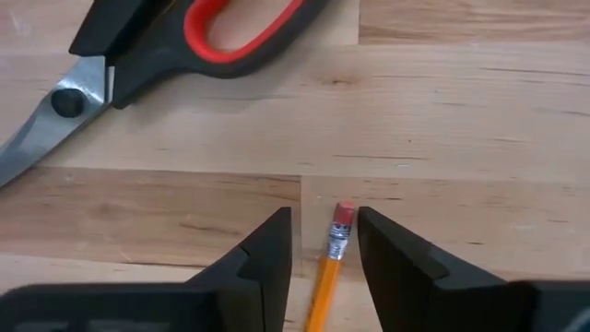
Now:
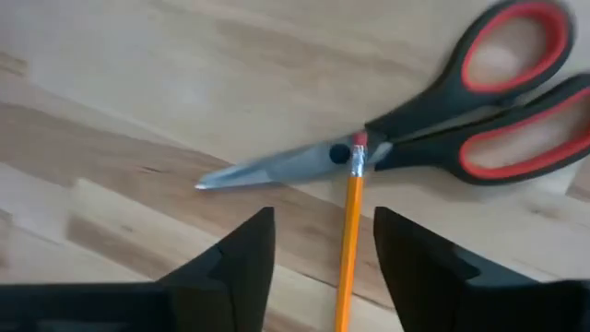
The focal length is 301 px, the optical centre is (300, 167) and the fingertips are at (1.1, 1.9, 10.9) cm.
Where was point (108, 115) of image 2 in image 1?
out of view
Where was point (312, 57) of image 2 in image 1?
out of view
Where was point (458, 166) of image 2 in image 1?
[199, 59]
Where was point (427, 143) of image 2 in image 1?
[149, 46]
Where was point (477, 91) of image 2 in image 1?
out of view
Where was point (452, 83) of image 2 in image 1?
out of view
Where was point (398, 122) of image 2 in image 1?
[97, 31]
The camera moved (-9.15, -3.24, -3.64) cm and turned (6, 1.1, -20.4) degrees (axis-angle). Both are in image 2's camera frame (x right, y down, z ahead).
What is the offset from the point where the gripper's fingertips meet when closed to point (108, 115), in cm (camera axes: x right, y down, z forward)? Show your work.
Same point in image 1: out of view, so can't triangulate
Estimated depth: about 17.0 cm
Right of the camera: about -11.0 cm
Down from the camera: about -2.9 cm
Offset = (right, down, depth) - fingertips = (-11.0, -2.9, 17.0) - (1.1, 1.9, 10.9) = (-12.1, -4.8, 6.1) cm
Is that point where the fingertips would close? no
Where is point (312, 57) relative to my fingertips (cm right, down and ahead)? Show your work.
Same point in image 1: out of view, so can't triangulate
Estimated depth: about 14.5 cm
Right of the camera = (x - centre x) * depth / focal length = (312 - 300) * 14.5 / 301 = 0.6 cm
Down from the camera = (y - centre y) * depth / focal length = (57 - 167) * 14.5 / 301 = -5.3 cm
Offset = (right, down, depth) - fingertips = (0.6, -5.3, 14.5) - (1.1, 1.9, 10.9) = (-0.5, -7.2, 3.6) cm
Is that point where the fingertips would close? no
